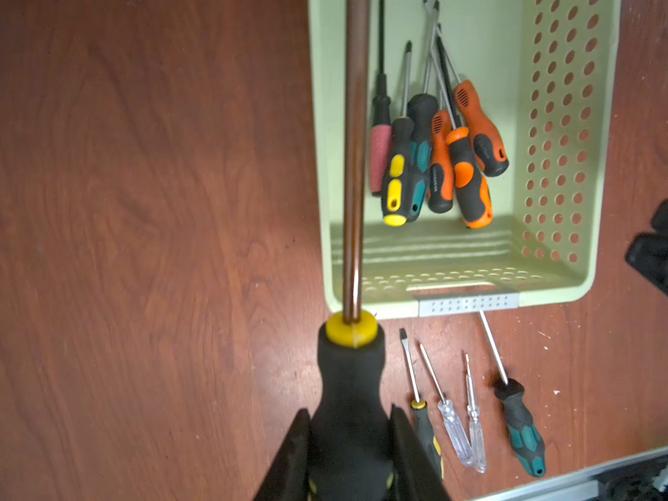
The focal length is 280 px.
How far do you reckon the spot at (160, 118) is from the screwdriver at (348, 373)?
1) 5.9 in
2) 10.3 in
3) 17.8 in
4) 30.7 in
2
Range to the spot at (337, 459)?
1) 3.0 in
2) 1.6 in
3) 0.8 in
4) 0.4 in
1
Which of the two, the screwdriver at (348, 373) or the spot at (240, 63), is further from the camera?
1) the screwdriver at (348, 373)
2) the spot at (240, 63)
2
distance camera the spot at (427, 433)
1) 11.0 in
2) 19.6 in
1
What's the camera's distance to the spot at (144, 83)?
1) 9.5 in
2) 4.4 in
1
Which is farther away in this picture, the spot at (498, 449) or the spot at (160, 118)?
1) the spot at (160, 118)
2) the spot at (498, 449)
2
